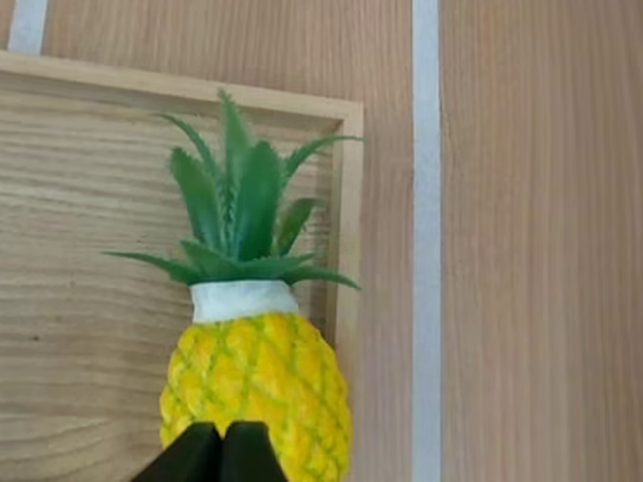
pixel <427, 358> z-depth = 26.6 cm.
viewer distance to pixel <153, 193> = 24.7 cm.
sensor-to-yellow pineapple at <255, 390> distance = 18.2 cm.
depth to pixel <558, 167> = 30.0 cm.
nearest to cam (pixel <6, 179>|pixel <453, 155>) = Pixel <6, 179>.
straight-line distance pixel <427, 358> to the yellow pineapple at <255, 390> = 10.3 cm.
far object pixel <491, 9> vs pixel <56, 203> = Pixel <491, 9>.
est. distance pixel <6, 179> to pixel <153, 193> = 5.2 cm.
